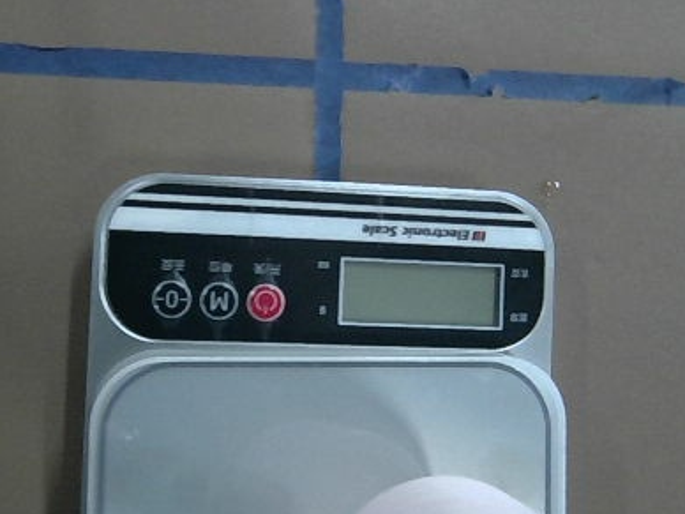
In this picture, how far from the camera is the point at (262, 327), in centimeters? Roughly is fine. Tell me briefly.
Estimated at 25 cm.
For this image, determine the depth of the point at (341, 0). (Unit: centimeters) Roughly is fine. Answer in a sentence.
That's 29 cm.
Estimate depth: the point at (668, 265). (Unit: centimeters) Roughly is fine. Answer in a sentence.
That's 31 cm.
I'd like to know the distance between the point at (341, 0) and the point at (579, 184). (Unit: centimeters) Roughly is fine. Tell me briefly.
Best guess: 11 cm.
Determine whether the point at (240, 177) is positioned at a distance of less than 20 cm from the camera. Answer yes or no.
no
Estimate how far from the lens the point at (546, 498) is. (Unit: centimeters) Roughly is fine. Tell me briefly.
26 cm, roughly.
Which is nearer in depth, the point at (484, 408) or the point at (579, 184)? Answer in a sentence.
It looks like the point at (484, 408) is nearer.
